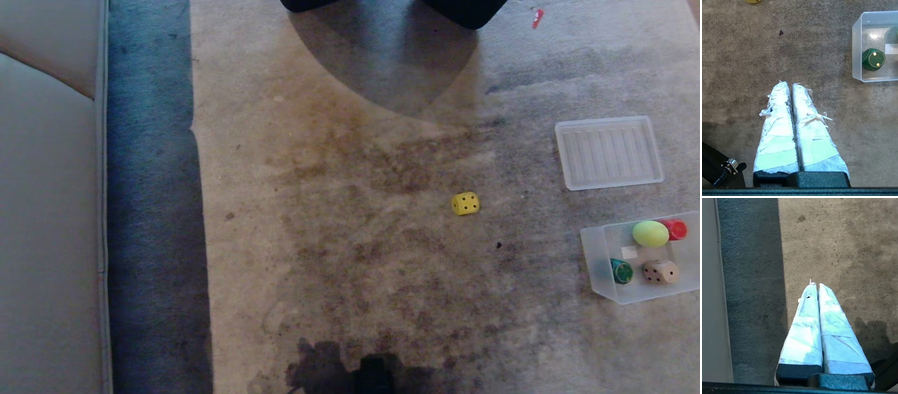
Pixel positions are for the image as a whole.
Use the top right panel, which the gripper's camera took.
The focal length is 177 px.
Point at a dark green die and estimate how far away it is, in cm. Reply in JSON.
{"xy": [873, 59], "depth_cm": 47.6}
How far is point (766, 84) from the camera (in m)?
0.541
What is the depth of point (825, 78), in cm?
53.6
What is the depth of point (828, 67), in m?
0.533
